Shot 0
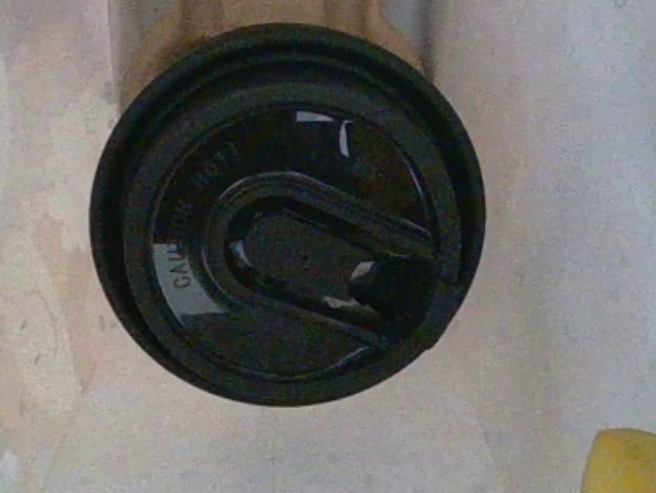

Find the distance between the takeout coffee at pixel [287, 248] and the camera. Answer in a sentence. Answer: It's about 14.7 cm away.
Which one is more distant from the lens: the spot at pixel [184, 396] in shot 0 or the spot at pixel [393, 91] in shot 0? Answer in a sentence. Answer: The spot at pixel [184, 396] in shot 0, it's more distant.
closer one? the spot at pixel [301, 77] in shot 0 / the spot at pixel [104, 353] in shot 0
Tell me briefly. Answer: the spot at pixel [301, 77] in shot 0
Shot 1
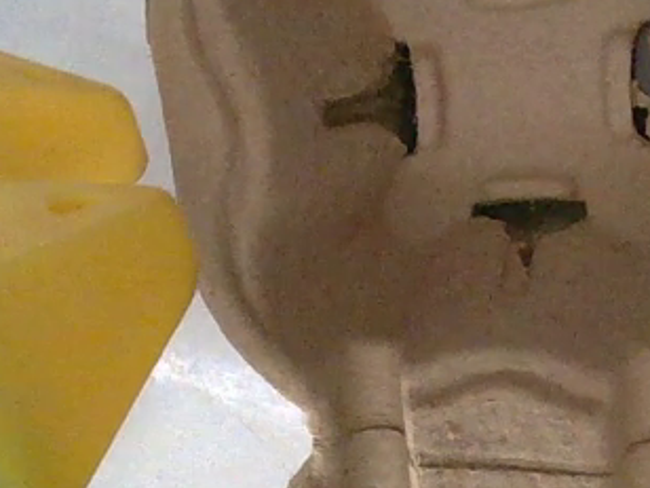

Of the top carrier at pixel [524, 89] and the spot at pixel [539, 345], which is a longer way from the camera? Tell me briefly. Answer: The top carrier at pixel [524, 89], I'd say.
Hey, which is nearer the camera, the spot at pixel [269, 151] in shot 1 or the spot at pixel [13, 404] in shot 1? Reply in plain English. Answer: The spot at pixel [13, 404] in shot 1, by the look of it.
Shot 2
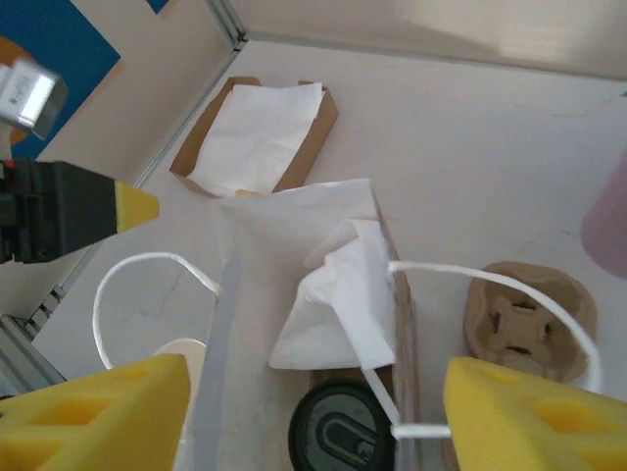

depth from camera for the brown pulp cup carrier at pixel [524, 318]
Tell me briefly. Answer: 38.8 cm from the camera.
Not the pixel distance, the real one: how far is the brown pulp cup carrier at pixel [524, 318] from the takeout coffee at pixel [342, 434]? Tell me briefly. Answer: 22.6 cm
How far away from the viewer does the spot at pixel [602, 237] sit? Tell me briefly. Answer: About 38.0 cm.
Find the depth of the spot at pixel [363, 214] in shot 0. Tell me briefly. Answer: About 14.6 cm.
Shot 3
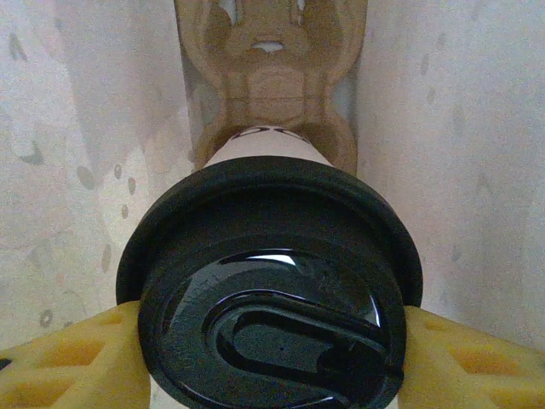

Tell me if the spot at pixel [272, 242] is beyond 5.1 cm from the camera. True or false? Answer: True.
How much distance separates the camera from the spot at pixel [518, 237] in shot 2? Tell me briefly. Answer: Maybe 45.2 cm.
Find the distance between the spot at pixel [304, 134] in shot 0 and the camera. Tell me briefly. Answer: Maybe 14.1 cm.
